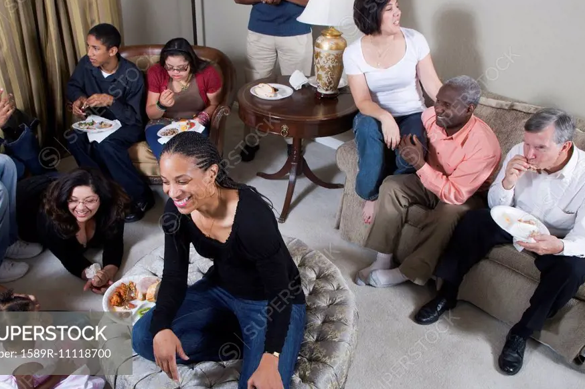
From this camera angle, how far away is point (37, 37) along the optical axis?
310cm

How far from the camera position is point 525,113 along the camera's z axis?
2410 millimetres

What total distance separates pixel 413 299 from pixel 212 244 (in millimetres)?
1229

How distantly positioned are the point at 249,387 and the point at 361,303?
1.05m

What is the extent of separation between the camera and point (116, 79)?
285cm

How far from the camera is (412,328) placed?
2.27 meters

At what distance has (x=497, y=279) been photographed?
2.21 metres

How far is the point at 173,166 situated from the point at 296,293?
622 millimetres

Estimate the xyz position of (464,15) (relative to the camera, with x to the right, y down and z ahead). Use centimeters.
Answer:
(93, -98, 277)

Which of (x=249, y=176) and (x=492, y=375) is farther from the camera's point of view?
(x=249, y=176)

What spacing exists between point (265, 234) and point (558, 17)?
1.96 m

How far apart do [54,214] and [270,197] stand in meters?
1.29

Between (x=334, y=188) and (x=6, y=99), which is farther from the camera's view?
(x=334, y=188)

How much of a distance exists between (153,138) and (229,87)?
1.86ft

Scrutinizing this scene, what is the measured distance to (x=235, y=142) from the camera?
12.3 feet

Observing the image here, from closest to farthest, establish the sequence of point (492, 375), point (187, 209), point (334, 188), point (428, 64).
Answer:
point (187, 209)
point (492, 375)
point (428, 64)
point (334, 188)

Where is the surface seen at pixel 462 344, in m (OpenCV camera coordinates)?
(0.74, 0.65, 2.21)

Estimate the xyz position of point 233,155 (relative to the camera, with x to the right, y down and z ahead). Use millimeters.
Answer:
(-416, -278, 3572)

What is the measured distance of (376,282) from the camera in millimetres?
2461

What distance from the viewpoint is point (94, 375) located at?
5.99ft

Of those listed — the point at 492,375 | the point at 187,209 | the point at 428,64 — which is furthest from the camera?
the point at 428,64

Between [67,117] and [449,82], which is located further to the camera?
[67,117]

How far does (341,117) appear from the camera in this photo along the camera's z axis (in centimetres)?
264
